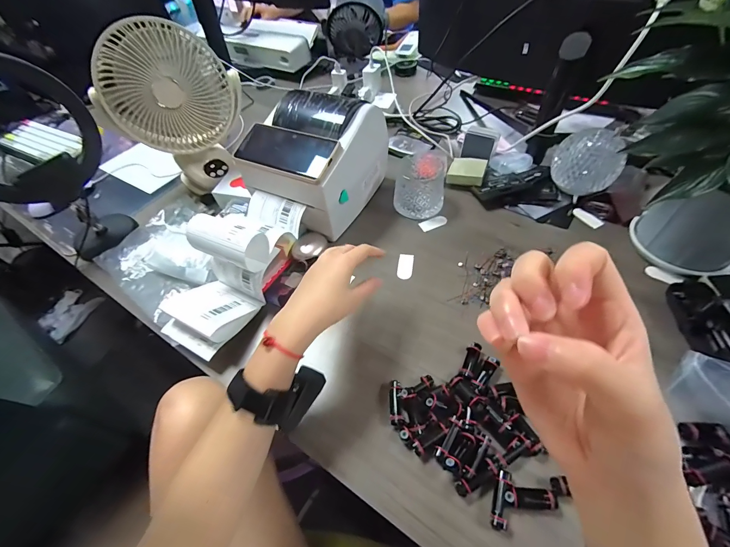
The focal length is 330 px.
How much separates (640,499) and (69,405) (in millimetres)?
1157

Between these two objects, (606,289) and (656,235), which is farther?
(656,235)

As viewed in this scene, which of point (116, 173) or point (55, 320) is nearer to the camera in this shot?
point (116, 173)

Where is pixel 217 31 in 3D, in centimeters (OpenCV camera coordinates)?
(-41.5, -67.9, 92.0)

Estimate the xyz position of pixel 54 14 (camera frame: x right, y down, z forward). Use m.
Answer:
(-0.962, -0.802, 1.014)

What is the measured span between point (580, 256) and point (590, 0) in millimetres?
620

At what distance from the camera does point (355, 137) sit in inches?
19.55

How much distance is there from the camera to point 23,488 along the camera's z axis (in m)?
0.818

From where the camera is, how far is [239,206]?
599mm

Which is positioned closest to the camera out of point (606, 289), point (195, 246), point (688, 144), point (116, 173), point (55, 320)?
point (606, 289)

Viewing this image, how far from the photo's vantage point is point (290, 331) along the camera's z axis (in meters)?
0.320

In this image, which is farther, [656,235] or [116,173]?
[116,173]

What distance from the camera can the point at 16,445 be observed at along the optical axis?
2.547 feet

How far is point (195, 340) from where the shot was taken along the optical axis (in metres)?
0.449

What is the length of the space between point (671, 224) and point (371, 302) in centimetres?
42.4

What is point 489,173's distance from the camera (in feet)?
2.121

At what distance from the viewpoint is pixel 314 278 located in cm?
36.2

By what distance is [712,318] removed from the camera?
0.413 metres

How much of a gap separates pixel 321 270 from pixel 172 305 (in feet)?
0.835

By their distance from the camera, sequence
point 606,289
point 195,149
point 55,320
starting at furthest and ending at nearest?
point 55,320 > point 195,149 > point 606,289

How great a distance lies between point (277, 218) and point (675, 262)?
1.936 ft

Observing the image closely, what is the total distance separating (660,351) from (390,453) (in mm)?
373

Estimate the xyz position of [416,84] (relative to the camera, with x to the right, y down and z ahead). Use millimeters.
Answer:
(149, -546, 947)
